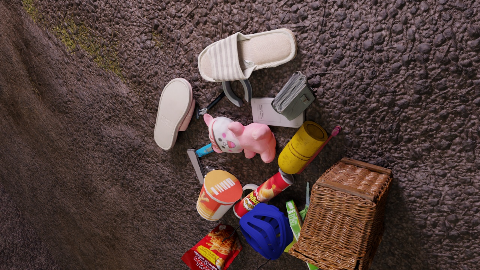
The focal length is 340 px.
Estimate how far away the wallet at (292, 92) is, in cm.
78.5
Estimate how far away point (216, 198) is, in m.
1.022
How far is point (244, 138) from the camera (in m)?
0.922
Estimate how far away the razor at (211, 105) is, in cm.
101.7
